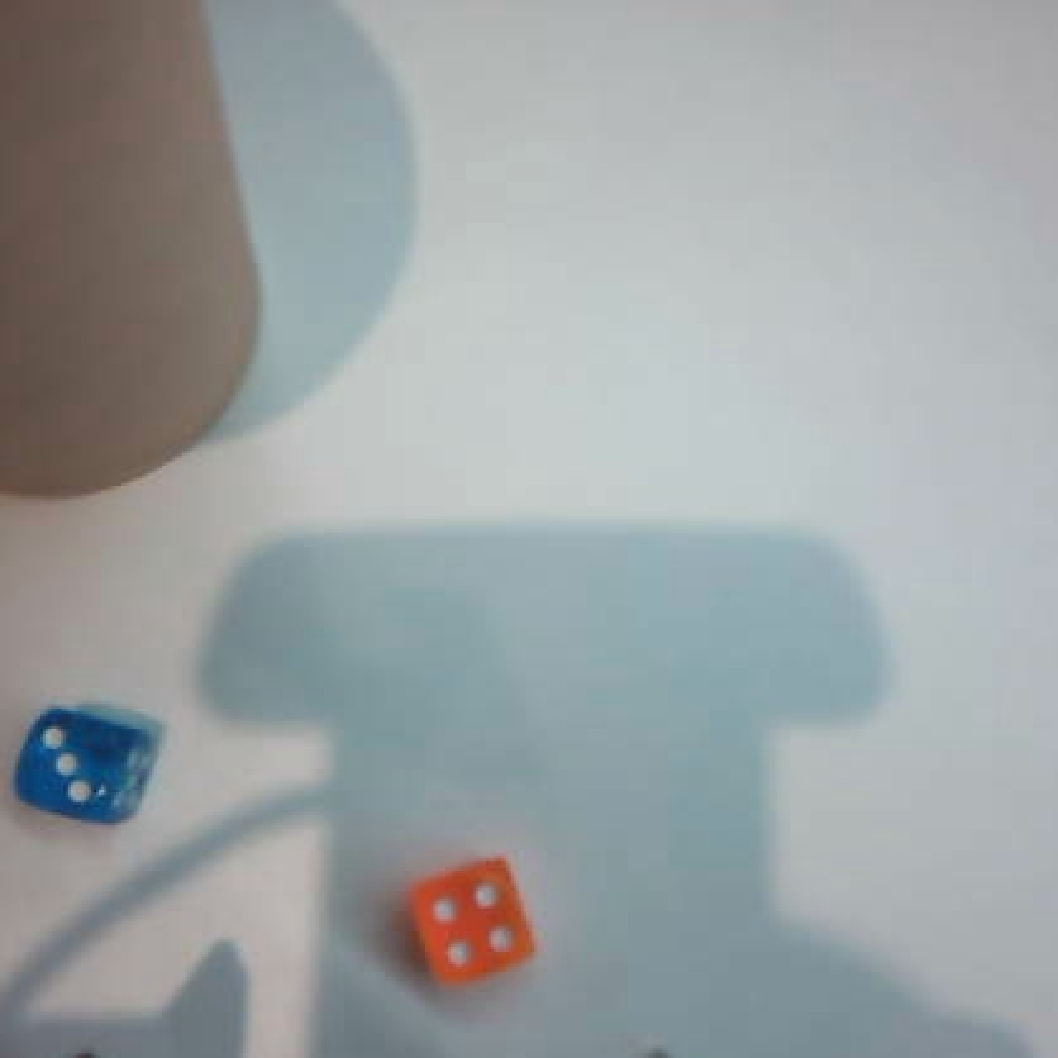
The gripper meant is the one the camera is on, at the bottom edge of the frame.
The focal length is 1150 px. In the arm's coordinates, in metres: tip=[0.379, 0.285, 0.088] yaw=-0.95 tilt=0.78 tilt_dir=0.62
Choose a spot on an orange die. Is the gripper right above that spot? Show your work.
Orange die: at (472, 922)
Where the gripper would land: (408, 996)
Error right in the image ≈ 0.008 m
Error up in the image ≈ 0.009 m
Image right, in the arm's axes = (cos(yaw), sin(yaw)) = (cos(-0.95), sin(-0.95)) = (0.582, -0.813)
Image up, in the arm's axes = (-sin(yaw), cos(yaw)) = (0.813, 0.582)
Move = error right × image right + error up × image up = 0.008 × (0.582, -0.813) + 0.009 × (0.813, 0.582) = (0.012, -0.001) m
New position = tip + move = (0.379, 0.285) + (0.012, -0.001) = (0.391, 0.284) m
Length of the move = √(0.012² + (-0.001)²) = 0.012 m
Lined up (within 0.02 m)? 0.012 < 0.02, so yes
